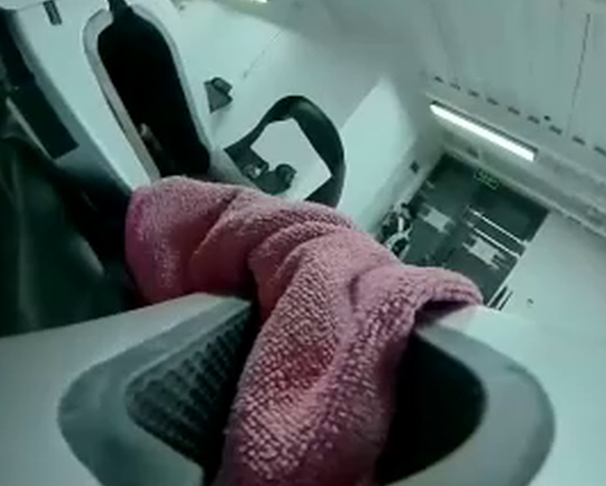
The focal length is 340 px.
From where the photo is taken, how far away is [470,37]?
8.187ft

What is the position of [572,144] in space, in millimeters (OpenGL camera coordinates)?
(2741, 792, -2873)

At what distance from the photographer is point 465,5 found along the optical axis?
2.118m

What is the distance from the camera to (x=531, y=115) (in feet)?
9.853

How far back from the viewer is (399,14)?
284.8 centimetres

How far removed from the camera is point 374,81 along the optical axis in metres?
3.312

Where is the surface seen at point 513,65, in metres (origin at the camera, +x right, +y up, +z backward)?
(1.892, 1.433, -2.451)

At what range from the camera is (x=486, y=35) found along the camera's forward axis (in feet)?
7.554

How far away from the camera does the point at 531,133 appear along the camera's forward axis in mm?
3120

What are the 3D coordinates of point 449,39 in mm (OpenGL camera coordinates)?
(1446, 1850, -2730)

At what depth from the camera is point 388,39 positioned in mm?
3292

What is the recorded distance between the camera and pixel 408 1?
253.4 centimetres
